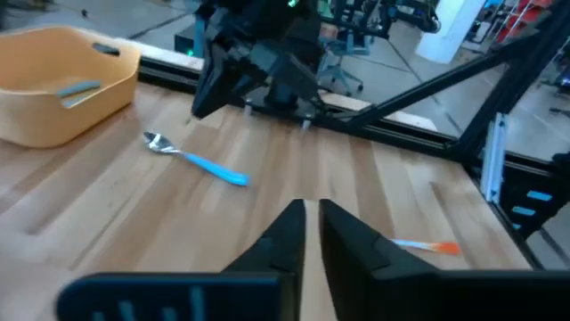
### I need the actual distance from the blue-handled spoon @ <200, 160> to pixel <128, 152>, not the on-screen one.
0.090 meters.

### I need the actual distance from pixel <164, 152> to pixel <400, 172>, not the on-screen one.
0.362 meters.

### I need the actual distance from pixel <190, 132> to pixel <535, 19>, not the on-screen one.
0.537 meters.

